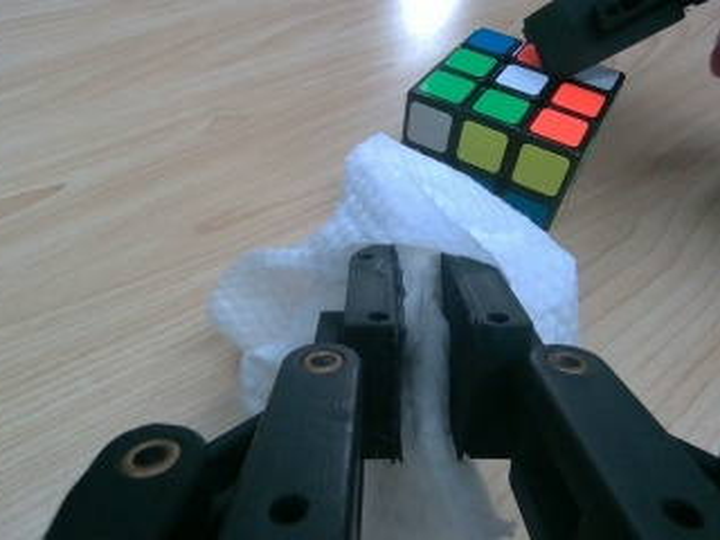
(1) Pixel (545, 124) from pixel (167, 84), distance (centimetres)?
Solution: roughly 19.1 centimetres
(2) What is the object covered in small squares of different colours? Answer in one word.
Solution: Cube
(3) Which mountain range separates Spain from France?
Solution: The Pyrenees separate Spain from France.
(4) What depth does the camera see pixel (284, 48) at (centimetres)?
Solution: About 27.8 centimetres.
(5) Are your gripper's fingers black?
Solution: Yes, your gripper's fingers are black.
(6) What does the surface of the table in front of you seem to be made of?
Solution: It seems to be made of wood or a wood-look laminate.
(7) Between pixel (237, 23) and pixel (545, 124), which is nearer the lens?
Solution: Closer: pixel (545, 124)
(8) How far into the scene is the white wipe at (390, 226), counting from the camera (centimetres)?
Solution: 10.2 centimetres.
